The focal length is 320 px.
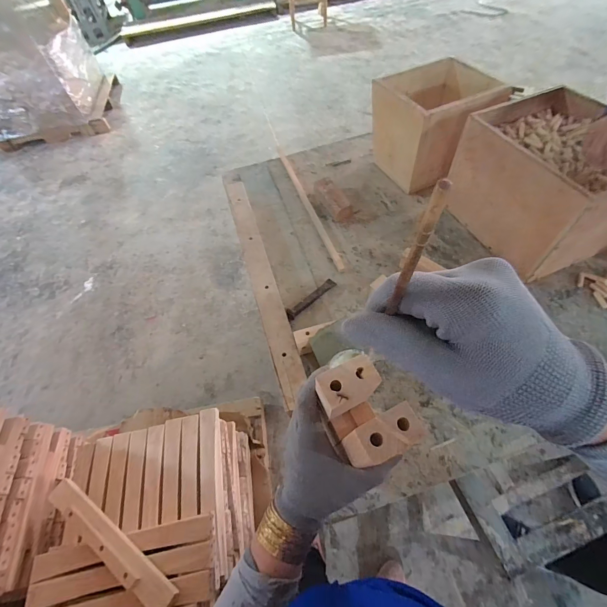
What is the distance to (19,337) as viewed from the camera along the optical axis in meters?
1.762

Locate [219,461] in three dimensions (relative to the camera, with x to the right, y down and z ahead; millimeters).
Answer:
(-234, 439, 884)

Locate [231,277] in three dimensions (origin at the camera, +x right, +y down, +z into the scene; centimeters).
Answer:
(-41.2, -15.1, 183.4)

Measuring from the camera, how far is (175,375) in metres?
1.562

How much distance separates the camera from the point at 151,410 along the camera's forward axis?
1331mm

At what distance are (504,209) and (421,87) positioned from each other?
1.566ft

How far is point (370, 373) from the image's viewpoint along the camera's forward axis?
0.258 meters

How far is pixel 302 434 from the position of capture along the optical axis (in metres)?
0.299

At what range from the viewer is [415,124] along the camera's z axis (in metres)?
0.771

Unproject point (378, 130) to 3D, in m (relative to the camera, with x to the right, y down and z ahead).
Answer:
(0.219, -0.506, 0.928)

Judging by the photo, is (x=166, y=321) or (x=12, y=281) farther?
(x=12, y=281)

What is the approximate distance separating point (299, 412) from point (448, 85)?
1.065 m

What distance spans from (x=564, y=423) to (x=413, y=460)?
0.465 m

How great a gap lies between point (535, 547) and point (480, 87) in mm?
1054

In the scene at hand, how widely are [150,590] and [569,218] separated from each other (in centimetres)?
105.1

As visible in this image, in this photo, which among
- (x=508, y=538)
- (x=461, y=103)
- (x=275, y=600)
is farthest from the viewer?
(x=461, y=103)

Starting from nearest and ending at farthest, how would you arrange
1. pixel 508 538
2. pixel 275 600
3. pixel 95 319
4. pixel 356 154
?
pixel 275 600
pixel 508 538
pixel 356 154
pixel 95 319

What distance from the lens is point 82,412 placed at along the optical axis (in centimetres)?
147.7

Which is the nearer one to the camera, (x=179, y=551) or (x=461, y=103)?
(x=179, y=551)

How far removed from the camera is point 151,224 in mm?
2278

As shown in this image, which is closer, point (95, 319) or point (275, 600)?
point (275, 600)

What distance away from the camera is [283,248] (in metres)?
0.824

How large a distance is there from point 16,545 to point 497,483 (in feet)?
4.356
